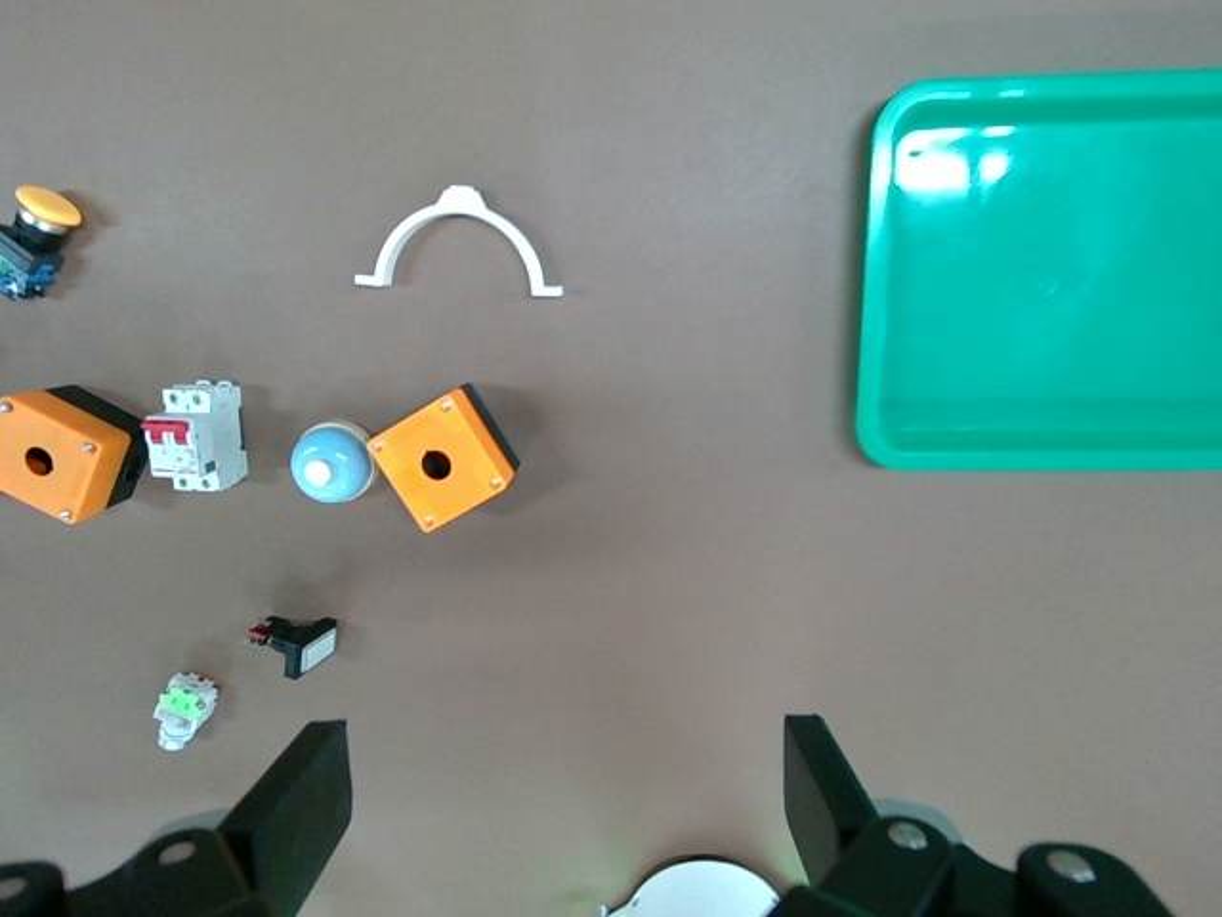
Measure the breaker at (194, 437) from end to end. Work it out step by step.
Actual size ≈ 7.8 cm
Endpoints: (189, 384), (199, 490)
Apparent size = √((199 - 189)² + (490 - 384)²) = 106 px
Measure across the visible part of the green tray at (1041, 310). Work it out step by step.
Actual size ≈ 26.2 cm
Endpoints: (1039, 77), (1039, 469)
Apparent size = 469 - 77 = 392 px
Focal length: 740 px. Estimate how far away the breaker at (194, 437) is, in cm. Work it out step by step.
Distance from the camera = focal length · actual size / apparent size = 740 · 7.8 / 106 = 54.5 cm
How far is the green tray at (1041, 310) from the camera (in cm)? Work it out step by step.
Distance from the camera = focal length · actual size / apparent size = 740 · 26.2 / 392 = 49.5 cm
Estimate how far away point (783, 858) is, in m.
0.656
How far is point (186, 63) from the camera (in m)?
0.517
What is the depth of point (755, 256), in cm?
53.1
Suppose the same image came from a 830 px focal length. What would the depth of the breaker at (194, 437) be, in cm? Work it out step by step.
Distance from the camera = focal length · actual size / apparent size = 830 · 7.8 / 106 = 61.1 cm
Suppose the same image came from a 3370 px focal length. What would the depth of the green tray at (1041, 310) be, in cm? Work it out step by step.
Distance from the camera = focal length · actual size / apparent size = 3370 · 26.2 / 392 = 225.2 cm
